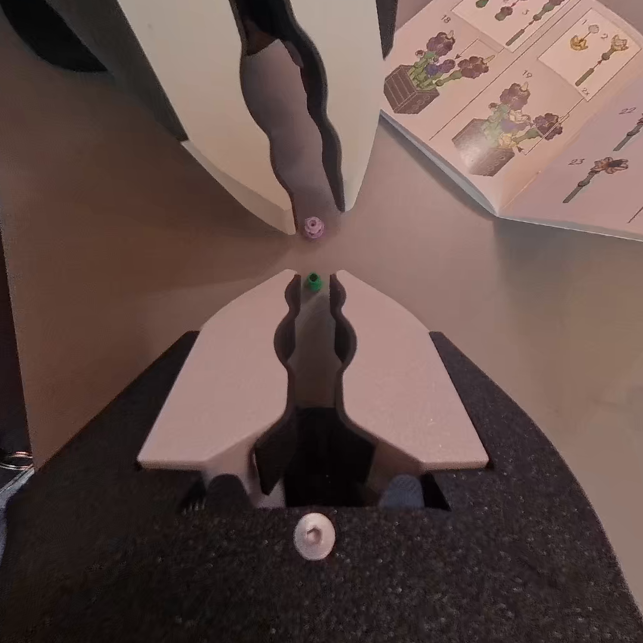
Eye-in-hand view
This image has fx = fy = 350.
**Question:** Looking at this photo, is the spot at pixel (194,219) or the spot at pixel (142,22) farther from where the picture was taken?
**Answer:** spot at pixel (194,219)

**Question:** Looking at this photo, is the spot at pixel (119,262) or the spot at pixel (334,47) farther from where the picture was taken?
**Answer:** spot at pixel (119,262)

**Question:** Looking at this photo, is the spot at pixel (225,475) or the spot at pixel (238,138) farther from where the picture was taken?
**Answer:** spot at pixel (238,138)

**Question:** I'm wondering how far the spot at pixel (119,262) is from the spot at pixel (334,47). Answer in mm. Just the number.
**Answer:** 124

**Question:** Give me the depth of the spot at pixel (22,48). Answer in mm. Just the number.
**Answer:** 165

